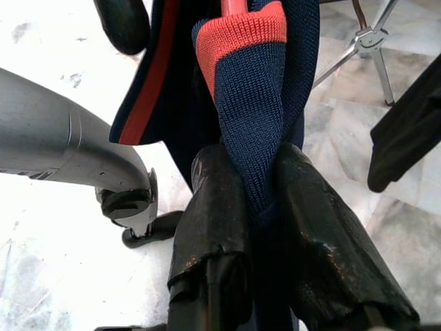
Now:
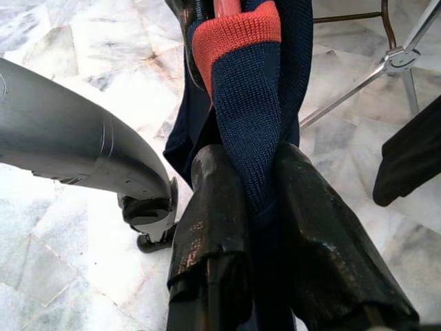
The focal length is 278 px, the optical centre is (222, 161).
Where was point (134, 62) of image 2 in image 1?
[108, 56]
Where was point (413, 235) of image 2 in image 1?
[391, 210]
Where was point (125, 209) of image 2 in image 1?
[103, 203]
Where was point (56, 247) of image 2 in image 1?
[39, 250]
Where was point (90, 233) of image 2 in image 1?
[73, 233]
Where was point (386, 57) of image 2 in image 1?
[356, 38]
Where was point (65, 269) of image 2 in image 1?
[49, 271]
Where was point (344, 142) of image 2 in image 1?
[322, 125]
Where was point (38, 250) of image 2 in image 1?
[20, 255]
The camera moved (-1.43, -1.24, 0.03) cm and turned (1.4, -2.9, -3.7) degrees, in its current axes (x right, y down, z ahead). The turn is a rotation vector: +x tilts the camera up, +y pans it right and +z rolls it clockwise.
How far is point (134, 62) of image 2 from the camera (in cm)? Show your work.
Same point in image 1: (108, 56)
Lens distortion: small
Without the rotation = (108, 56) rotated by (-1.4, 2.9, 3.7) degrees = (132, 59)
Parallax in y = 59 - 62 = -3 px, too small to triangulate
Depth by eye: about 118.5 cm
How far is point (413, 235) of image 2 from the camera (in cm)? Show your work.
Same point in image 1: (391, 210)
Lens distortion: small
Without the rotation = (391, 210) rotated by (-1.4, 2.9, 3.7) degrees = (408, 230)
Parallax in x = 408 - 413 = -5 px, too small to triangulate
Depth by eye: about 78.2 cm
